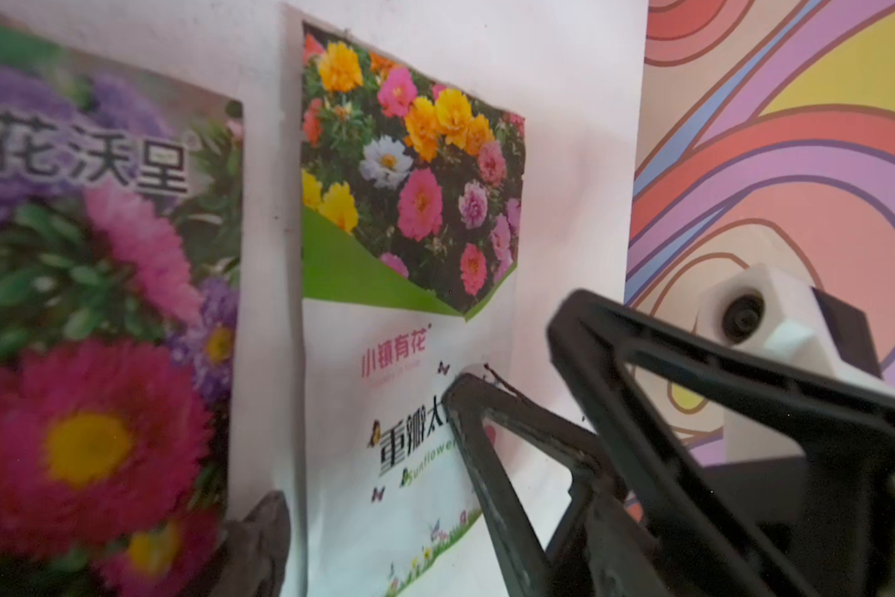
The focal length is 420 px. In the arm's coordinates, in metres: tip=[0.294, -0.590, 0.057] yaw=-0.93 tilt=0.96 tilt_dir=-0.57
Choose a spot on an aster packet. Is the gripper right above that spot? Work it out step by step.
Aster packet: pixel (21, 297)
Going straight down, the gripper lands at: (336, 461)
Gap right in the image ≈ -0.055 m
Gap up in the image ≈ 0.052 m
Image right, in the arm's axes = (cos(yaw), sin(yaw)) = (cos(-0.93), sin(-0.93)) = (0.598, -0.802)
Image up, in the arm's axes = (-sin(yaw), cos(yaw)) = (0.802, 0.598)
Move = gap right × image right + gap up × image up = -0.055 × (0.598, -0.802) + 0.052 × (0.802, 0.598) = (0.009, 0.075) m
New position = tip + move = (0.294, -0.590) + (0.009, 0.075) = (0.303, -0.515) m
Distance to move = √(0.009² + 0.075²) = 0.076 m
Lined up (within 0.02 m)? 0.076 ≥ 0.02, so no
